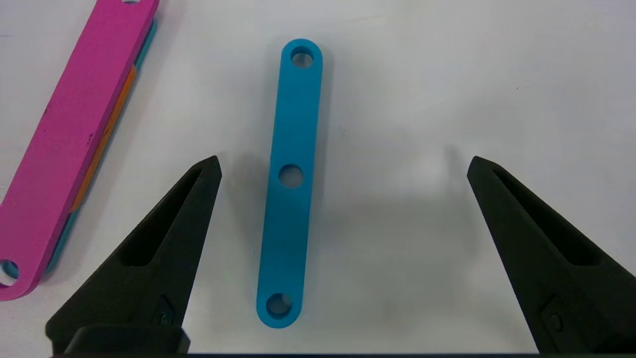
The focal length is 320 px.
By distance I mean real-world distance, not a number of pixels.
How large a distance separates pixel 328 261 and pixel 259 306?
0.034m

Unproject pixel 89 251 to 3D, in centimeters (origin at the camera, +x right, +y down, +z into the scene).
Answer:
(-9.2, 2.7, 12.8)

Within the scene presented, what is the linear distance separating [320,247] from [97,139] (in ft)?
0.321

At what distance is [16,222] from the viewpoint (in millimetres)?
115

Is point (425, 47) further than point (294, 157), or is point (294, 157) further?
point (425, 47)

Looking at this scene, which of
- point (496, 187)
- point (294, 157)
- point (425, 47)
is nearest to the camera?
point (496, 187)

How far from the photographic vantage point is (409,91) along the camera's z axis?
15.6 cm

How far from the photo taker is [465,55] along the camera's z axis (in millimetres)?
164

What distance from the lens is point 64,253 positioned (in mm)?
126

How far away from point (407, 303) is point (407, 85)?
0.101 meters

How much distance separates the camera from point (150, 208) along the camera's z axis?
0.133 metres

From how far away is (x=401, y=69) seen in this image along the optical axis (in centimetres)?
15.8

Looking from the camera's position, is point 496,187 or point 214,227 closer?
point 496,187

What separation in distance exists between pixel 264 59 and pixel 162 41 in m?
0.046

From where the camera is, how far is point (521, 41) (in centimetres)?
16.9

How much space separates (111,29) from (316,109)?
8.7 centimetres

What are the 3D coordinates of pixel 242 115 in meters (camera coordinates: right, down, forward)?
(-0.034, -0.030, 0.143)

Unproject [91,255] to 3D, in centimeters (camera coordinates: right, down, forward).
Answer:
(-9.1, 2.9, 12.8)

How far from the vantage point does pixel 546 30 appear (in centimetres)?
17.2

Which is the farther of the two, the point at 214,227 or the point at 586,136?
the point at 586,136

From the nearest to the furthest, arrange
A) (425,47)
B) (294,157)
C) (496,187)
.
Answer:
(496,187), (294,157), (425,47)

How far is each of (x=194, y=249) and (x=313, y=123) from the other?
6.8 centimetres

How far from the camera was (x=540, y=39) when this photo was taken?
0.171 meters
